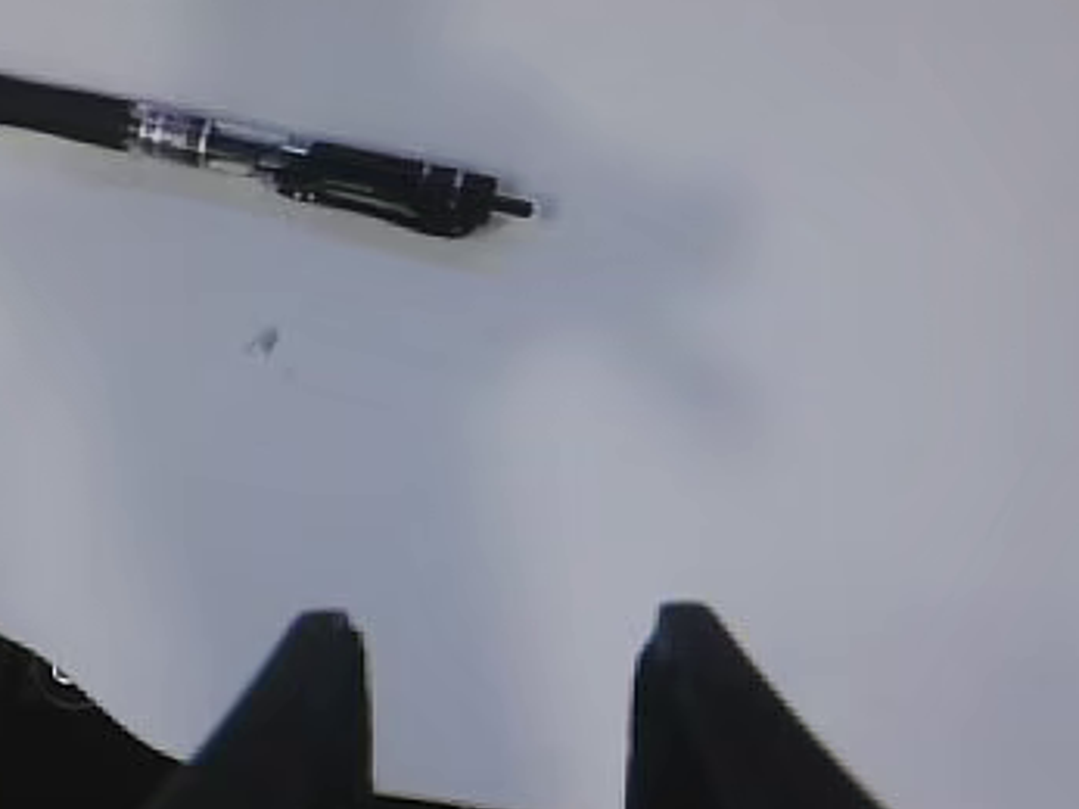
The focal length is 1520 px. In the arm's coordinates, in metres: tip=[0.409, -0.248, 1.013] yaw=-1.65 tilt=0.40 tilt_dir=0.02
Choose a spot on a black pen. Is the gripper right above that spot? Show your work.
Black pen: pixel (408, 191)
Where the gripper would land: (511, 414)
Error right in the picture ≈ -0.023 m
Error up in the picture ≈ 0.050 m
Picture right, in the arm's axes = (cos(yaw), sin(yaw)) = (cos(-1.65), sin(-1.65)) = (-0.079, -0.997)
Picture up, in the arm's axes = (-sin(yaw), cos(yaw)) = (0.997, -0.079)
Move = error right × picture right + error up × picture up = -0.023 × (-0.079, -0.997) + 0.050 × (0.997, -0.079) = (0.052, 0.019) m
New position = tip + move = (0.409, -0.248) + (0.052, 0.019) = (0.461, -0.229) m
Distance to move = √(0.052² + 0.019²) = 0.055 m
Lined up (within 0.02 m)? 0.055 ≥ 0.02, so no
